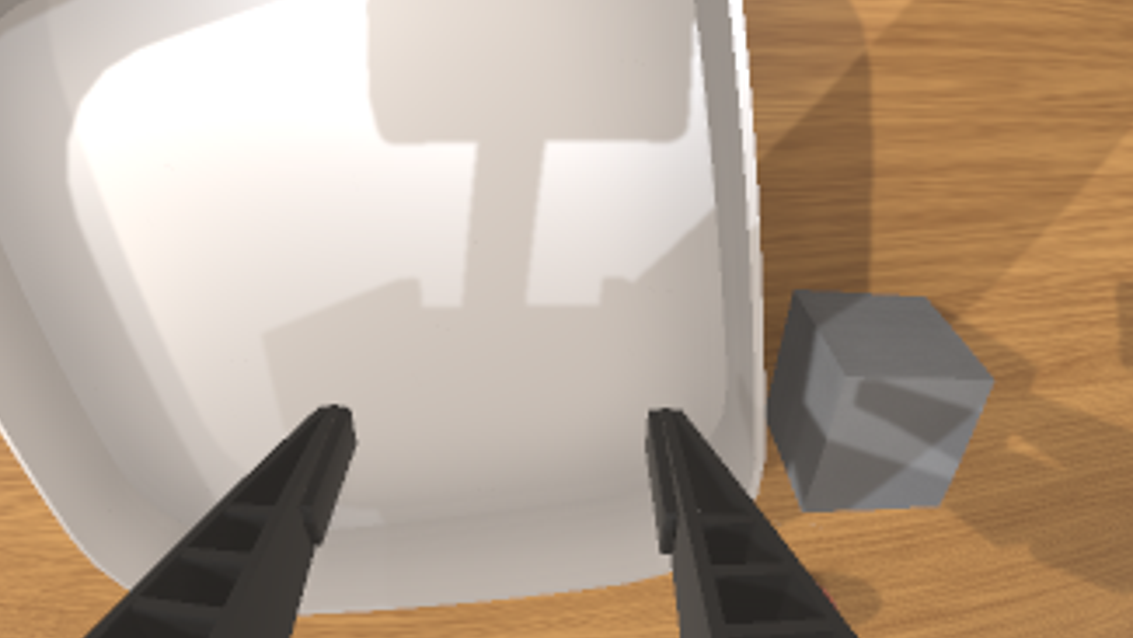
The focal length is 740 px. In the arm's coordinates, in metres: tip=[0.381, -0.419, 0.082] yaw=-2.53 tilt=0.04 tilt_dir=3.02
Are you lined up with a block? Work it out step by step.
Block: pixel (873, 402)
Spot straight below the gripper: (514, 211)
Error right in the picture ≈ 0.092 m
Error up in the picture ≈ -0.034 m
Picture right, in the arm's axes = (cos(yaw), sin(yaw)) = (cos(-2.53), sin(-2.53)) = (-0.819, -0.574)
Picture up, in the arm's axes = (-sin(yaw), cos(yaw)) = (0.574, -0.819)
Move = error right × picture right + error up × picture up = 0.092 × (-0.819, -0.574) + (-0.034) × (0.574, -0.819) = (-0.095, -0.025) m
Target = tip + move = (0.381, -0.419) + (-0.095, -0.025) = (0.286, -0.444) m
Length of the move = √((-0.095)² + (-0.025)²) = 0.098 m
Lined up (within 0.02 m)? 0.098 ≥ 0.02, so no
